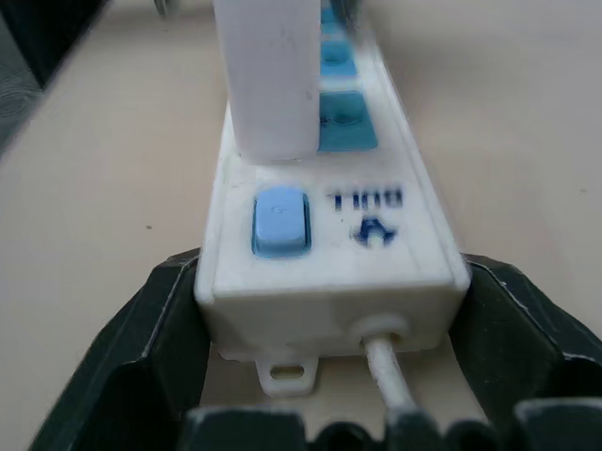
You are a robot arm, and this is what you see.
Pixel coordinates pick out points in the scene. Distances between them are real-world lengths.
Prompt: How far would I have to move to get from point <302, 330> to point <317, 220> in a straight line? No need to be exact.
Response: Straight line: 24 millimeters.

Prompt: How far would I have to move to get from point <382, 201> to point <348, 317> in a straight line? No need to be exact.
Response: Straight line: 28 millimeters.

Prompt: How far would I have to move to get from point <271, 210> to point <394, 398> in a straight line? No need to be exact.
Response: Straight line: 46 millimeters.

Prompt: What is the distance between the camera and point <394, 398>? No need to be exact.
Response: It's roughly 74 millimeters from the lens.

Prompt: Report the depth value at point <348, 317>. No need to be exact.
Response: Its depth is about 78 millimeters.

